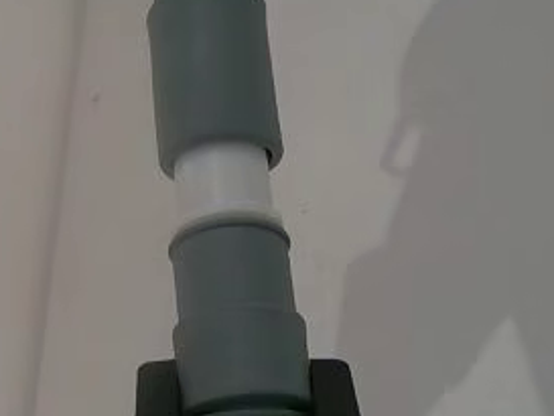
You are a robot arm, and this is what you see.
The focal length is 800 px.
Please identify which of pixel 498,199 and pixel 459,94 is nearest the camera.
Answer: pixel 498,199
dist pixel 435,86 to pixel 248,185?
Answer: approximately 24.0 centimetres
Say how far pixel 498,199 is from pixel 481,315.
Answer: approximately 5.1 centimetres
Now find how far pixel 459,94 is from pixel 35,112.
Answer: approximately 49.2 centimetres
Which of these two is further from the camera: pixel 433,345, pixel 248,185?
Answer: pixel 433,345
